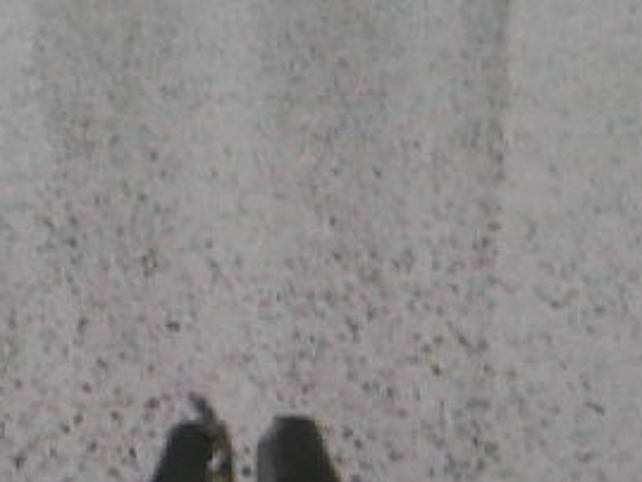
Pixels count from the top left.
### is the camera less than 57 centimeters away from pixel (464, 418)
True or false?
True.

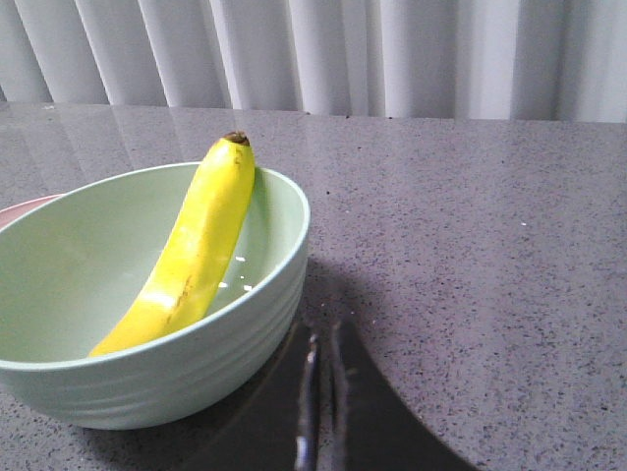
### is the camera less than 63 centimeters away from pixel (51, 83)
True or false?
False.

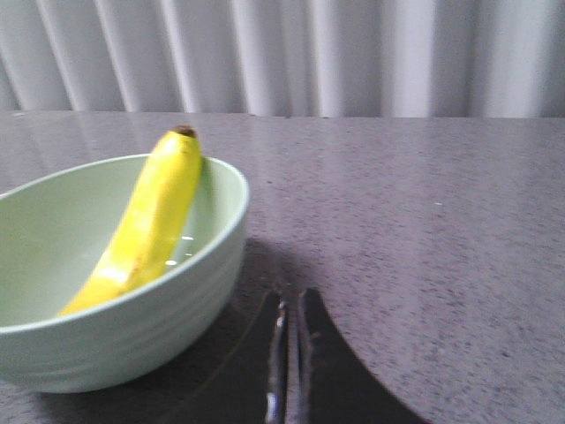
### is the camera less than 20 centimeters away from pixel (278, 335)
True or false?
True.

